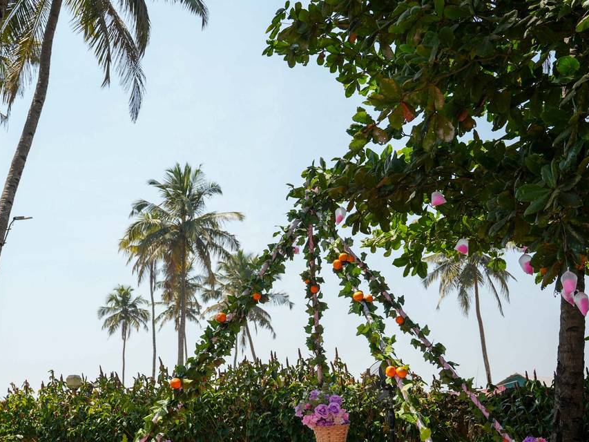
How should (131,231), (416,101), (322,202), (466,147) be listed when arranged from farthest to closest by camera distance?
1. (131,231)
2. (322,202)
3. (466,147)
4. (416,101)

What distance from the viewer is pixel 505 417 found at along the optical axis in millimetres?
4796

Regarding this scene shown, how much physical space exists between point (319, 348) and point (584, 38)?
4.09 m

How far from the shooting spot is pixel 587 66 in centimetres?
199

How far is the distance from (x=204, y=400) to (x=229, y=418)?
1.13ft

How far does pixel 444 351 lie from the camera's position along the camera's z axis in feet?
15.7

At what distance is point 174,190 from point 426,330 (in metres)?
22.7

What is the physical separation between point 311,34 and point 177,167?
984 inches

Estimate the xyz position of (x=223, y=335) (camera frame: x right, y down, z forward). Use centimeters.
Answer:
(-66, 106, 515)

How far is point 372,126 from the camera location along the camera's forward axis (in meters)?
2.18

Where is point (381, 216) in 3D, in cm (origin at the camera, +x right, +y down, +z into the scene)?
(38, -2, 246)

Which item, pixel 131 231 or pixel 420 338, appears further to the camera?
pixel 131 231

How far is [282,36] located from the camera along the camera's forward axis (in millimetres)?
2738

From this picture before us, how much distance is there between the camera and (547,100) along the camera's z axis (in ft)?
6.68

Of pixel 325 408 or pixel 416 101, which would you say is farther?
pixel 325 408

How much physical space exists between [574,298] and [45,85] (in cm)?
908

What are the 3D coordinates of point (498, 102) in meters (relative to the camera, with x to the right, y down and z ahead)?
(0.73, -0.42, 2.00)

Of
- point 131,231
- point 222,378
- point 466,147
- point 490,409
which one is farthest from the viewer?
point 131,231

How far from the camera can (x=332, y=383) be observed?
5.52m

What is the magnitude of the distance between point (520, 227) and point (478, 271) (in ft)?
87.1

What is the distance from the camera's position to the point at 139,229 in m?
25.0

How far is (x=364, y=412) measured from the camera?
5402mm

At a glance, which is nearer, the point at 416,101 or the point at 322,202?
the point at 416,101
